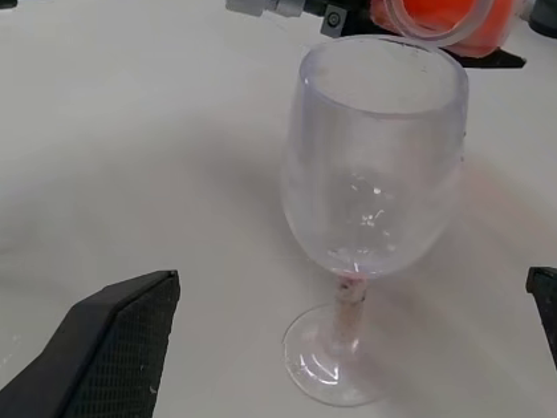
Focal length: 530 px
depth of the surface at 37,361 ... 6.6 centimeters
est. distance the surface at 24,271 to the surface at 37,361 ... 29.4 centimeters
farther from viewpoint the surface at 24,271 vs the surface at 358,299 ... the surface at 24,271
